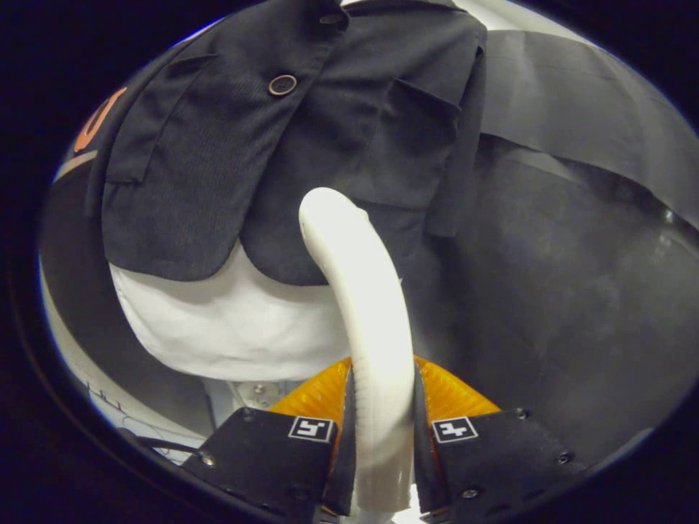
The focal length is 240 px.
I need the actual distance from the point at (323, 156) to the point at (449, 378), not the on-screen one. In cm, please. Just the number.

17.6

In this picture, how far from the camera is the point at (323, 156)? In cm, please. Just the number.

14.7

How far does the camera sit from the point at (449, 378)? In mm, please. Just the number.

100

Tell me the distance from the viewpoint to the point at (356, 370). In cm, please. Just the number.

10.8

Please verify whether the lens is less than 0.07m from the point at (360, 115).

No.

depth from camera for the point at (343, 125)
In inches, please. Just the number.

5.3

